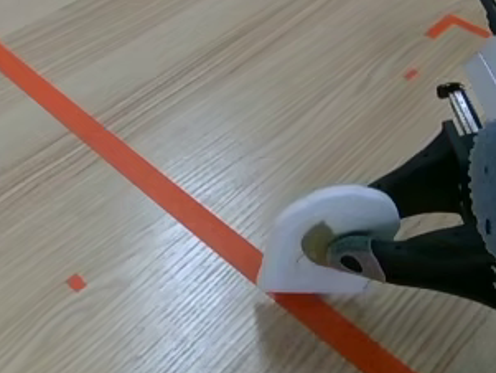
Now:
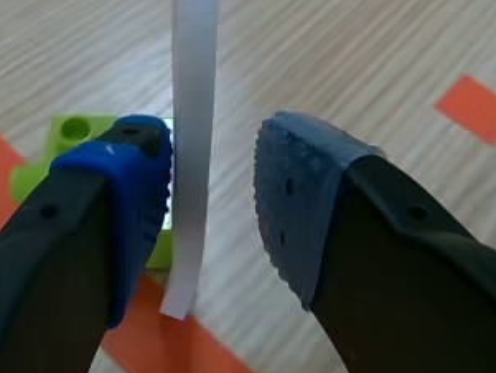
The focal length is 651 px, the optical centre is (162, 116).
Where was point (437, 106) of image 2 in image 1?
hidden
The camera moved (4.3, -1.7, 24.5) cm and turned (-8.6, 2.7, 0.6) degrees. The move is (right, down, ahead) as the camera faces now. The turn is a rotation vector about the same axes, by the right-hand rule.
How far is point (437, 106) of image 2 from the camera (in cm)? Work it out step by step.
In image 1: hidden, so can't triangulate
Depth by eye ≈ 19.1 cm
